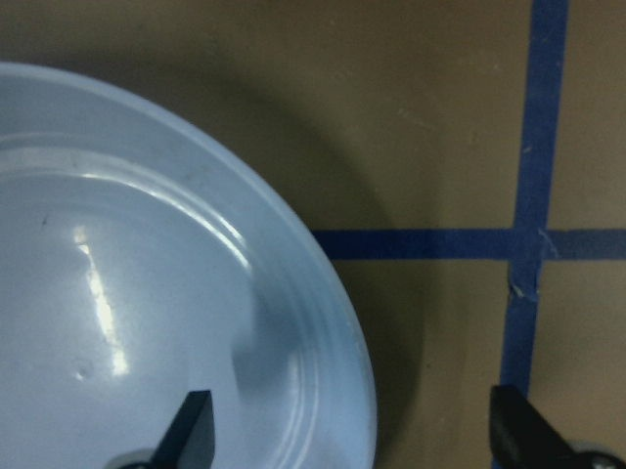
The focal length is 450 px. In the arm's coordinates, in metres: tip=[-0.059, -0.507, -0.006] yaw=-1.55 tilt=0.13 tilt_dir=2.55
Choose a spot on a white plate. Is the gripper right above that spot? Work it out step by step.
White plate: pixel (163, 277)
Where the gripper would land: (349, 401)
Offset right in the picture ~ -0.059 m
Offset up in the picture ~ 0.048 m
Picture right, in the arm's axes = (cos(yaw), sin(yaw)) = (cos(-1.55), sin(-1.55)) = (0.021, -1.000)
Picture up, in the arm's axes = (-sin(yaw), cos(yaw)) = (1.000, 0.021)
Move = offset right * picture right + offset up * picture up = -0.059 * (0.021, -1.000) + 0.048 * (1.000, 0.021) = (0.047, 0.060) m
New position = tip + move = (-0.059, -0.507) + (0.047, 0.060) = (-0.012, -0.447) m
Length of the move = sqrt(0.047**2 + 0.060**2) = 0.076 m
Lined up (within 0.02 m)? 0.076 >= 0.02, so no
